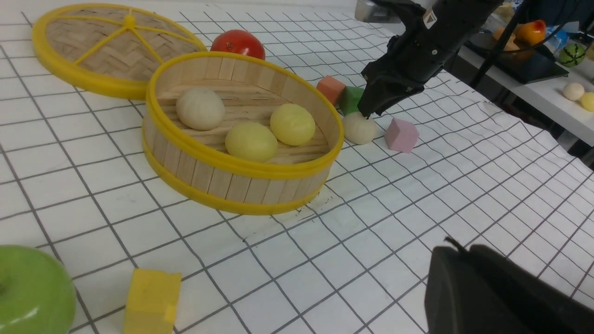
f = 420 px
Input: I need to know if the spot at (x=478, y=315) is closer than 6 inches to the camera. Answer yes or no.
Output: Yes
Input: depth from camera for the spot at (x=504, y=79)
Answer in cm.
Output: It's 113.6 centimeters away.
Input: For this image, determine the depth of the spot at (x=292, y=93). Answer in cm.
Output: Maybe 54.8 centimeters.
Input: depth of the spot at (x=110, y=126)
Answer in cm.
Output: Estimated at 45.1 centimeters.
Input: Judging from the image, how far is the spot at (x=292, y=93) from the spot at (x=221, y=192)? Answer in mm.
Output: My estimate is 199 millimeters.
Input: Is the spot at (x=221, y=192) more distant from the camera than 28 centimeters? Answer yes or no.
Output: Yes
